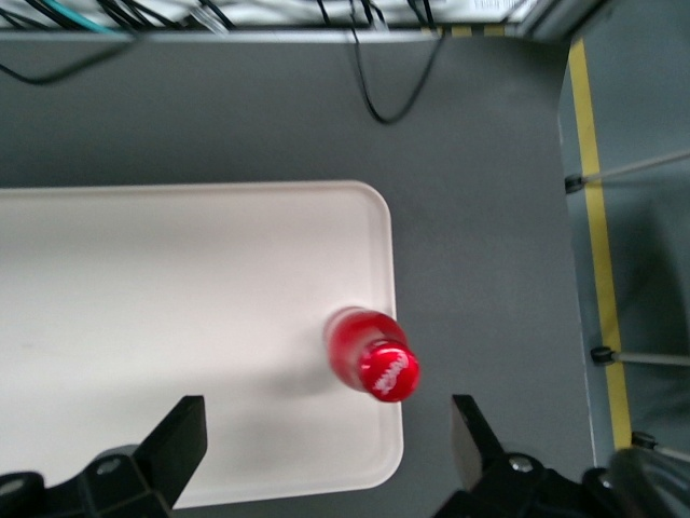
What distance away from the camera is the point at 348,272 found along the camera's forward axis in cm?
37.2

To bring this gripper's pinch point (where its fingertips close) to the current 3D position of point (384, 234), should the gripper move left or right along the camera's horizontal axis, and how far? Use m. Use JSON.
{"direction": "right", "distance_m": 0.041}

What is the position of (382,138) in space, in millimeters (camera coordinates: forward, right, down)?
(388, 30, -113)

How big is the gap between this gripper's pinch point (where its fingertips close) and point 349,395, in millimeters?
220

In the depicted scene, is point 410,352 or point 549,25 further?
point 549,25

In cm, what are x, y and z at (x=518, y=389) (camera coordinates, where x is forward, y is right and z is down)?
(38.1, 15.5, 11.9)

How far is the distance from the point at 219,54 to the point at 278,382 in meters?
0.30

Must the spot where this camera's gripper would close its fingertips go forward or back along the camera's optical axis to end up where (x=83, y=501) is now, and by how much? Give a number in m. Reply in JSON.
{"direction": "back", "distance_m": 0.068}

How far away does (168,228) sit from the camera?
0.36 metres

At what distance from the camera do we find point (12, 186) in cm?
35.3

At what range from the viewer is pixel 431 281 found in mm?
380

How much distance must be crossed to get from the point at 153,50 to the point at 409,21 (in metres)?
0.24

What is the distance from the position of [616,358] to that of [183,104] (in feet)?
4.55

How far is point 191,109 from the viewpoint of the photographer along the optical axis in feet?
1.23

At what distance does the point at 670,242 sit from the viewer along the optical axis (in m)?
1.33

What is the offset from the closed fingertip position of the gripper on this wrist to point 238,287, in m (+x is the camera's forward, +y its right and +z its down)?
(0.209, -0.088, -0.029)

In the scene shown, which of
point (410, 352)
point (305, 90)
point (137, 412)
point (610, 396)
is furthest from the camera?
point (610, 396)

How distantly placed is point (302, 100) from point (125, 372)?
0.936 feet

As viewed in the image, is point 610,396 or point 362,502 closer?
point 362,502

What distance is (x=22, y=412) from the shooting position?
33.6cm

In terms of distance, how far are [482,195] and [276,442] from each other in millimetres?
291

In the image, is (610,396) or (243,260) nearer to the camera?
(243,260)

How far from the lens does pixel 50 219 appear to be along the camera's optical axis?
0.35 meters

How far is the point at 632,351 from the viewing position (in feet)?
4.24

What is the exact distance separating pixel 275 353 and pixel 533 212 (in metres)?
0.28

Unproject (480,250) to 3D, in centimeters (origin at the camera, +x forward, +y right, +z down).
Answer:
(38.8, 12.2, -0.8)

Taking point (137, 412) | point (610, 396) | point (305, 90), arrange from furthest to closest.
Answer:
point (610, 396) > point (305, 90) > point (137, 412)
